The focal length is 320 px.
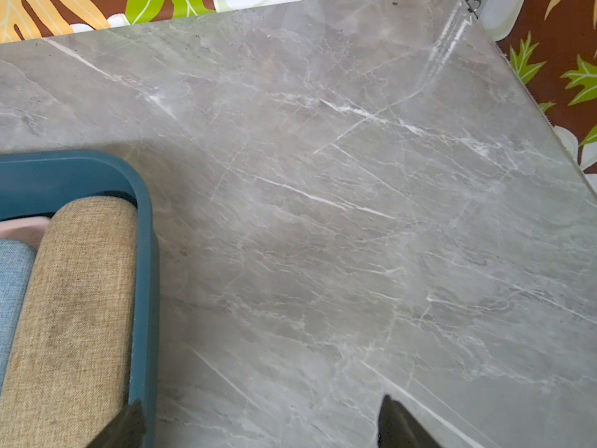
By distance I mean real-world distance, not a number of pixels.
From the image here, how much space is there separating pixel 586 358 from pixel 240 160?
0.296m

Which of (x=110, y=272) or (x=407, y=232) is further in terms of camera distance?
(x=407, y=232)

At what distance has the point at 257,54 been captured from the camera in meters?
0.354

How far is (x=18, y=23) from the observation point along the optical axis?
345 millimetres

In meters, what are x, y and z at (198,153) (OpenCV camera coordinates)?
(-0.095, -0.061, 0.290)

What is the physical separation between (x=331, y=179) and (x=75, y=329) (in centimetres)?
22.2

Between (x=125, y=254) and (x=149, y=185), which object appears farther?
(x=149, y=185)

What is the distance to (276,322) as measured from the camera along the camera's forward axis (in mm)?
232

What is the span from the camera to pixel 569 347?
25.0 centimetres

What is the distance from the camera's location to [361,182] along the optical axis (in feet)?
0.964

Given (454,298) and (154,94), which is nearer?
(454,298)

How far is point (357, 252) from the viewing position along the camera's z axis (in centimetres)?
26.4

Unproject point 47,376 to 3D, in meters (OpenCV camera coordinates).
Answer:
(-0.120, 0.068, 0.132)

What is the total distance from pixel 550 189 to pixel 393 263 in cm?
16.0

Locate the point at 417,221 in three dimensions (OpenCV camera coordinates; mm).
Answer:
(97, -1, 282)

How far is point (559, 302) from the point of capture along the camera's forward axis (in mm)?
264

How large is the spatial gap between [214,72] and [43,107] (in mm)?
179

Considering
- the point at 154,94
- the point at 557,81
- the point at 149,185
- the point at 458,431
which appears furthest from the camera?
the point at 557,81

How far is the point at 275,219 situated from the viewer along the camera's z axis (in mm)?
269

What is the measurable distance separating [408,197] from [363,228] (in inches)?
2.00

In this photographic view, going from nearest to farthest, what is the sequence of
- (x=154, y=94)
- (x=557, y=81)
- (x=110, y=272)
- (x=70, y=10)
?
(x=110, y=272)
(x=154, y=94)
(x=70, y=10)
(x=557, y=81)

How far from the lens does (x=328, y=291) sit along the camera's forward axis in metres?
0.247

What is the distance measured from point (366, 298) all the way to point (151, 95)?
278 millimetres
